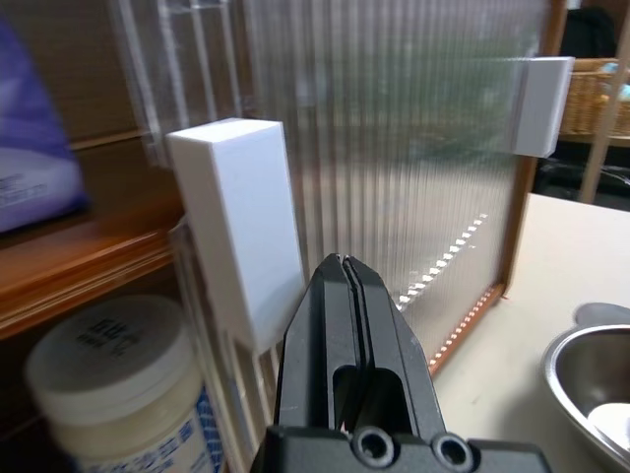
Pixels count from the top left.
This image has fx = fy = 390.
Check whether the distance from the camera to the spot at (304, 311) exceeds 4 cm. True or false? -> true
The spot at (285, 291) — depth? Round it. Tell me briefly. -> Seen from the camera, the spot at (285, 291) lies at a depth of 9 cm.
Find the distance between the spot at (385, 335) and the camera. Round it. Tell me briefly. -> The spot at (385, 335) is at a depth of 7 cm.
